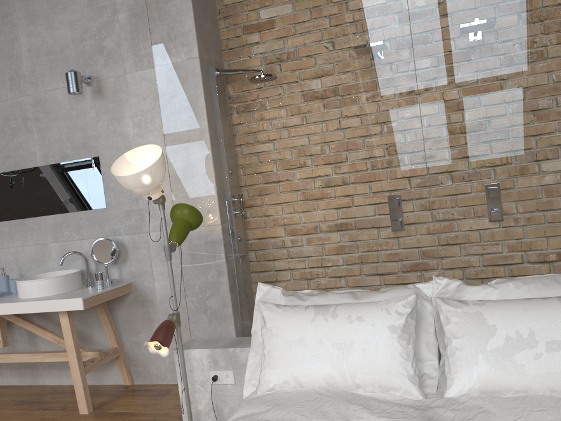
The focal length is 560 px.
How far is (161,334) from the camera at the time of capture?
8.84ft

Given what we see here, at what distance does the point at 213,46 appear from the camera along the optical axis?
3.06m

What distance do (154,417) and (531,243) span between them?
236 centimetres

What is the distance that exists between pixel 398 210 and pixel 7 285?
9.95 feet

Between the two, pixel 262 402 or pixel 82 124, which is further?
pixel 82 124

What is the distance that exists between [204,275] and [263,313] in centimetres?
71

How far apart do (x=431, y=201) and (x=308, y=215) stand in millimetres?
624

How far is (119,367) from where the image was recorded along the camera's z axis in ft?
13.5

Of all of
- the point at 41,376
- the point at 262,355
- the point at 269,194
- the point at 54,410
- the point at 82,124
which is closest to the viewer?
the point at 262,355

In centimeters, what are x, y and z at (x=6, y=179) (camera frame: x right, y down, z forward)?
(-213, -24, 433)

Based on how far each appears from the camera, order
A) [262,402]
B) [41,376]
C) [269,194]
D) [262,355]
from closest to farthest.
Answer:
[262,402] < [262,355] < [269,194] < [41,376]

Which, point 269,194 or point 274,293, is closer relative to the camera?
point 274,293

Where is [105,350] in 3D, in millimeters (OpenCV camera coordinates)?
(-1305, 1041, 4170)

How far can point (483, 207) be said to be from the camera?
270 cm

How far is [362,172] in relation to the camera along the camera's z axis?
2.86 m

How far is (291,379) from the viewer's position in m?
2.37

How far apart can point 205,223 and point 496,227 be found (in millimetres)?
1514

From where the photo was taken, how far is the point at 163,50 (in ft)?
10.3

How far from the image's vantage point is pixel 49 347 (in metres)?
4.33

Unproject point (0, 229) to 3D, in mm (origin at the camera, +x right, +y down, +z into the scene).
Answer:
(-2211, 148, 4395)

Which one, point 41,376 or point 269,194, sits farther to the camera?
point 41,376

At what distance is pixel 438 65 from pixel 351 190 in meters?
0.73

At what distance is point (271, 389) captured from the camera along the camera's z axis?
242 cm
